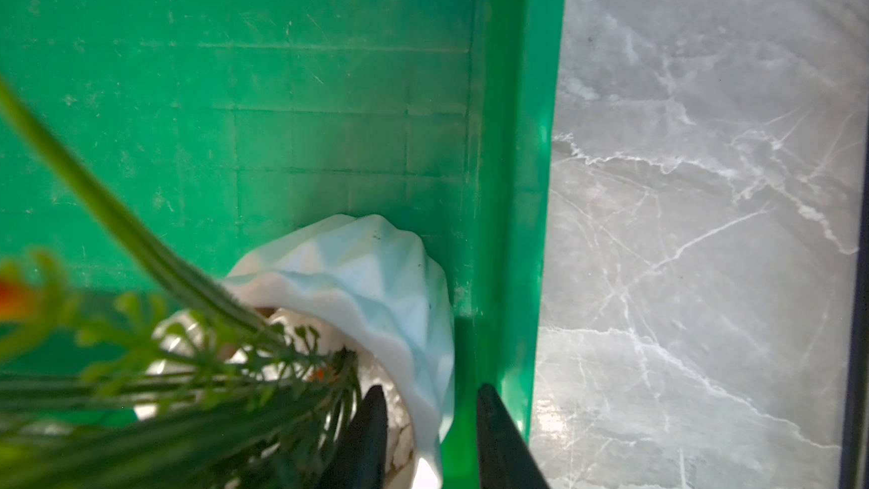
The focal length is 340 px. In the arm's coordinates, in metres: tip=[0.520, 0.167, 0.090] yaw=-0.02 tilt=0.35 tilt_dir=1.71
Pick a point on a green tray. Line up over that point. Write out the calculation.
Green tray: at (279, 73)
Where the gripper would land: (434, 405)
Error right in the picture ~ -0.077 m
Error up in the picture ~ 0.102 m
Picture right, in the arm's axes = (cos(yaw), sin(yaw)) = (cos(-0.02), sin(-0.02)) = (1.000, -0.020)
Picture up, in the arm's axes = (-sin(yaw), cos(yaw)) = (0.020, 1.000)
Move = error right * picture right + error up * picture up = -0.077 * (1.000, -0.020) + 0.102 * (0.020, 1.000) = (-0.075, 0.104) m
Goal = tip + move = (0.520, 0.167) + (-0.075, 0.104) = (0.445, 0.271) m
Length of the move = sqrt((-0.075)**2 + 0.104**2) = 0.128 m
Lined up already (within 0.02 m)? 0.128 >= 0.02, so no
